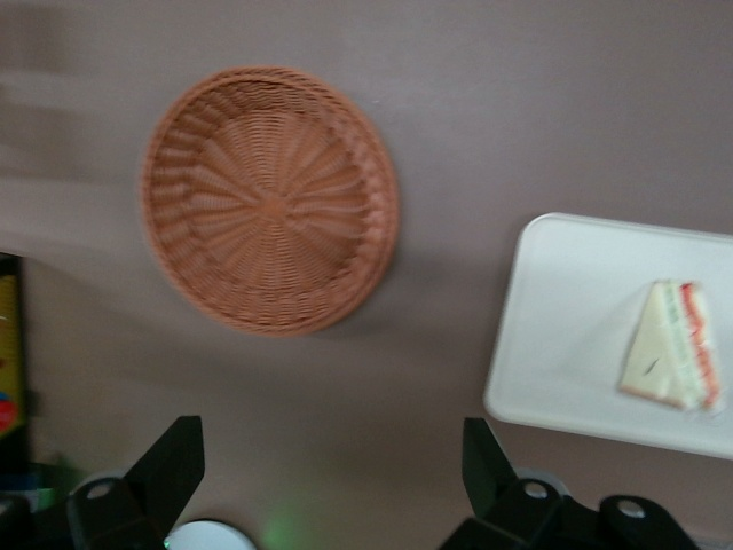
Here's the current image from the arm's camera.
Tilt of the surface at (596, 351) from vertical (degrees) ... 90
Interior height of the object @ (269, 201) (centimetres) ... 4.9
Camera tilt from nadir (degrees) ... 15
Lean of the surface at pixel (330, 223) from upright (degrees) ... 87
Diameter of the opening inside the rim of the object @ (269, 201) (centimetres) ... 27.4
